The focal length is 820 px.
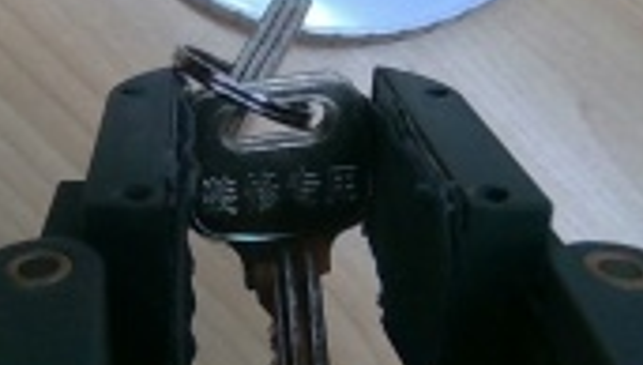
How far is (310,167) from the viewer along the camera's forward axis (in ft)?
0.360

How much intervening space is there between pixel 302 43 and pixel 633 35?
0.105 m

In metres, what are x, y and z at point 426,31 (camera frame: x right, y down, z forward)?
(0.032, -0.047, 0.257)

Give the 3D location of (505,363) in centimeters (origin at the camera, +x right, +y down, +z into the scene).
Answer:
(1.7, 1.7, 8.4)

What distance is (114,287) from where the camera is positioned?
0.076m

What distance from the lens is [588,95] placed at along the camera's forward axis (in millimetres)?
268

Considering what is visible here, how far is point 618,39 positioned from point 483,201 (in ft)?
0.695

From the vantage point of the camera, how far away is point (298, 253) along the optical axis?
113mm

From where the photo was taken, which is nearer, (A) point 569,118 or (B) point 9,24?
(B) point 9,24

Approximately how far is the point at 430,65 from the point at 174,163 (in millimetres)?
188

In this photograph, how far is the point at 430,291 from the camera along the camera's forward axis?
0.085 metres

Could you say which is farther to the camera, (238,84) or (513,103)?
(513,103)

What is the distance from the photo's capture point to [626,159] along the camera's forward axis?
0.270 metres

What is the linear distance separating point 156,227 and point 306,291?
1.65 inches

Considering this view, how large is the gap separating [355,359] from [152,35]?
0.386ft

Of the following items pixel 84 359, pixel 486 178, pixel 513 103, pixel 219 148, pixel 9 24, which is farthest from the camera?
pixel 513 103

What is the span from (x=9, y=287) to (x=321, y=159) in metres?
0.052

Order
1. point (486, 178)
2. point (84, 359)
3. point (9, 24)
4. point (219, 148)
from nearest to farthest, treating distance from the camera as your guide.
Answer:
point (84, 359)
point (486, 178)
point (219, 148)
point (9, 24)

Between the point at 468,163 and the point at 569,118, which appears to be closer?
the point at 468,163

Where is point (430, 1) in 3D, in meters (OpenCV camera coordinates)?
(0.032, -0.055, 0.249)

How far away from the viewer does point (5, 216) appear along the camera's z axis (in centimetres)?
24.6

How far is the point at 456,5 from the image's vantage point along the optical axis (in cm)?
25.0

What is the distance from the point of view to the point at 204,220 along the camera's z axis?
10.8cm
